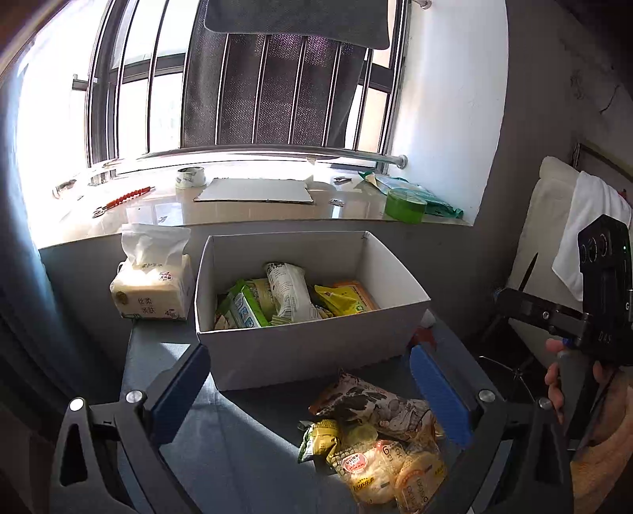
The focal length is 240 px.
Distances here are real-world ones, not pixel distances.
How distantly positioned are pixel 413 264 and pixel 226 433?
59.1 centimetres

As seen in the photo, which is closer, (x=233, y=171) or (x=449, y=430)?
(x=449, y=430)

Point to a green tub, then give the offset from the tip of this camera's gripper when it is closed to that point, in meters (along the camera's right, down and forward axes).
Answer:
[406,204], offset (0.214, -0.193, 0.377)

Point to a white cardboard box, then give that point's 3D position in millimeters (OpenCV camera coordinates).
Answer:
(309, 348), at (-3, 83, 263)

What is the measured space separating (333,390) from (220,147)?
0.773 meters

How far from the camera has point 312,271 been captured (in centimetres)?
45.2

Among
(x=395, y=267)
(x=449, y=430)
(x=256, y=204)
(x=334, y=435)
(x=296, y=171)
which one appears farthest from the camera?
(x=296, y=171)

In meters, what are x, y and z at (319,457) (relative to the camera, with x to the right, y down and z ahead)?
(0.008, 0.189, 0.199)

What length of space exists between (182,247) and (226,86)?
609mm

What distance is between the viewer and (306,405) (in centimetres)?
27.7

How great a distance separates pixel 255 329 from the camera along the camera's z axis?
0.220 meters

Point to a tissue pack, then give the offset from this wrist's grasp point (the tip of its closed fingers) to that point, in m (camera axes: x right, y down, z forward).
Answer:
[152,281], offset (-0.242, -0.024, 0.184)

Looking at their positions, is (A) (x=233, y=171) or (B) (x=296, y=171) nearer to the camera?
(A) (x=233, y=171)

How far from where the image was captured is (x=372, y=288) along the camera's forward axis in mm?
438

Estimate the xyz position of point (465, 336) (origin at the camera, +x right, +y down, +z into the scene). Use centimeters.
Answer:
(82.5, 33.7, 109.5)

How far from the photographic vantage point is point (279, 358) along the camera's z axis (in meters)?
0.257

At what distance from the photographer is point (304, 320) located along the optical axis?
0.278 meters

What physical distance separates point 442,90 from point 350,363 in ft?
3.068

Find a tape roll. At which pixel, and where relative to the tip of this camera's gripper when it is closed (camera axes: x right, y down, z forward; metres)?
(190, 177), offset (-0.329, -0.297, 0.433)

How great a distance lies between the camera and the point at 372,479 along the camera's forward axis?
173 millimetres

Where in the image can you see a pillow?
[554,222]

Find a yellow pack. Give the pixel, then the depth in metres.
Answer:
[340, 303], 0.372 metres

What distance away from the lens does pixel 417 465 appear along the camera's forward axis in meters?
0.176
